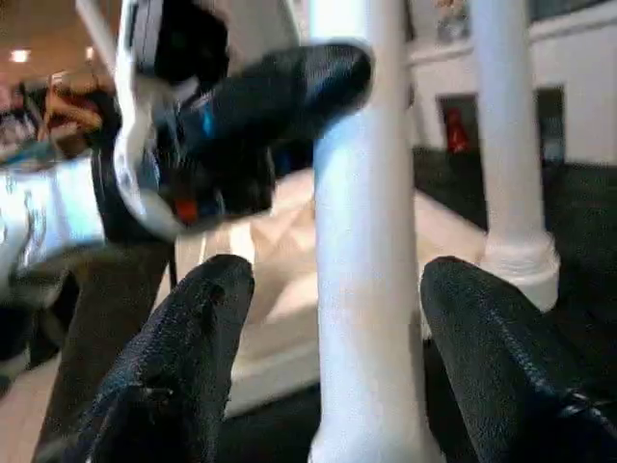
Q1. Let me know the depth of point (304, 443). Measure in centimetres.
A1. 28.0 cm or so.

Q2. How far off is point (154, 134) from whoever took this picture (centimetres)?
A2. That's 16.8 cm.

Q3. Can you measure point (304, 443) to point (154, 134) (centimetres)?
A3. That's roughly 23.8 cm.

